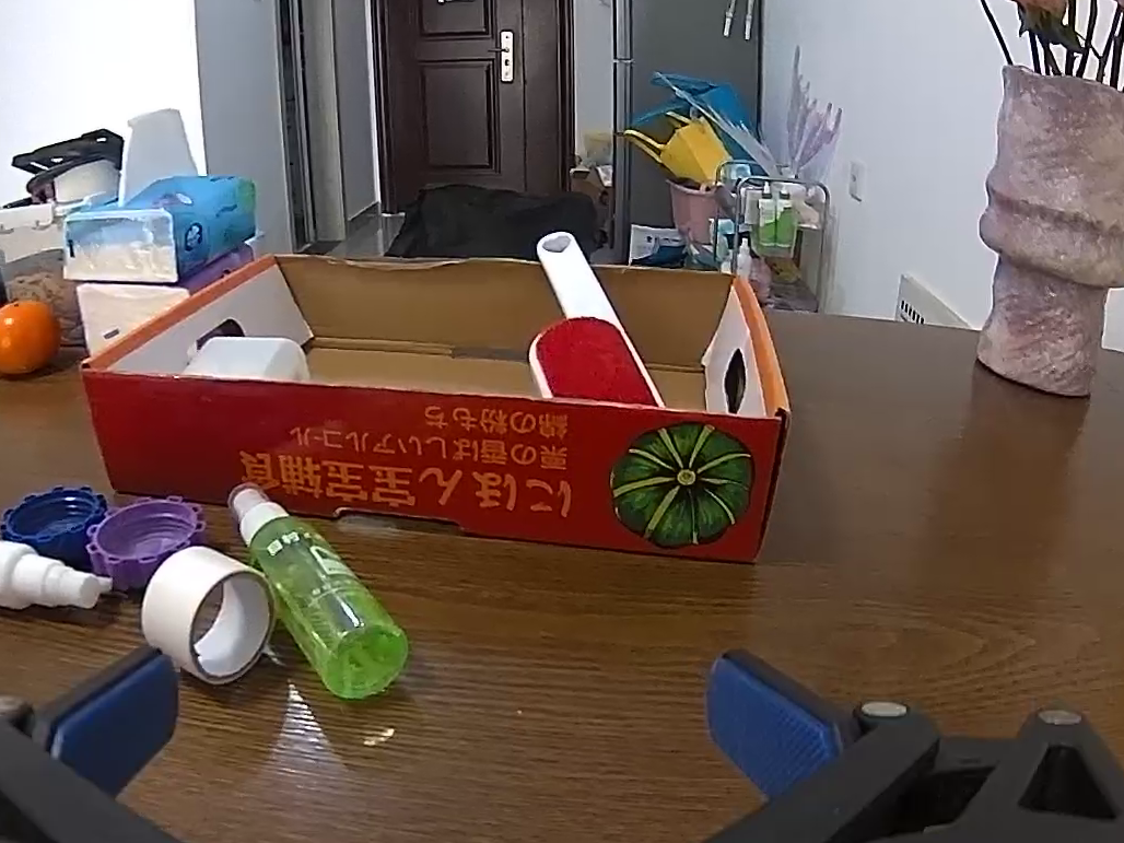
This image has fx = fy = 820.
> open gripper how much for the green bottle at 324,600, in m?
0.032 m.
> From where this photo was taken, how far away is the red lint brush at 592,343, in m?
0.418 m.
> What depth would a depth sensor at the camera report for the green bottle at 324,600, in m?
0.278 m.
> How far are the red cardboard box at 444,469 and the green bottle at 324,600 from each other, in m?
0.093 m.
